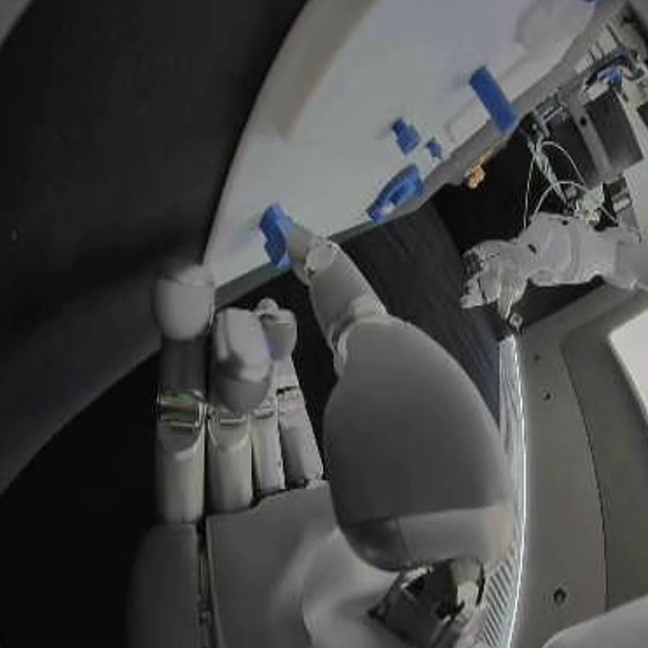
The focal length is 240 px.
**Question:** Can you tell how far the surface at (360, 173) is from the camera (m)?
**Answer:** Depth: 0.184 m.

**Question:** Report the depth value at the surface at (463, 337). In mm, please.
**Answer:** 1673 mm, roughly.

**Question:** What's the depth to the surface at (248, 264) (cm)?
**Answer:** 18.1 cm from the camera.

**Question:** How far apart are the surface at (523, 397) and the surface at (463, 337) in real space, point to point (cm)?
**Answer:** The distance is about 101.9 cm.

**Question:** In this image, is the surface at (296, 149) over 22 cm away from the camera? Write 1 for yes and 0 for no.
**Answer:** 0

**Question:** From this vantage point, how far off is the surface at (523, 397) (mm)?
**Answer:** It's roughly 1812 mm from the lens.

